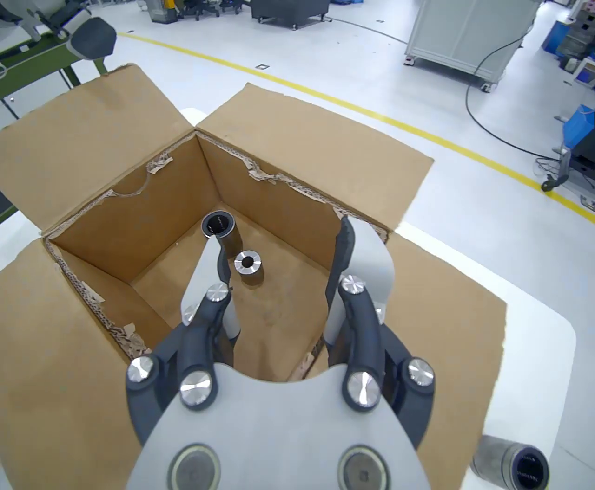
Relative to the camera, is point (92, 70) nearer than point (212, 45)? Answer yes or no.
yes
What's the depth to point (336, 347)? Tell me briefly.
It's 0.08 m away.
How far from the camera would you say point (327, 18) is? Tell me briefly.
About 3.20 m from the camera.
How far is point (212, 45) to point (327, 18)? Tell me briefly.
That's roughly 1.94 m.
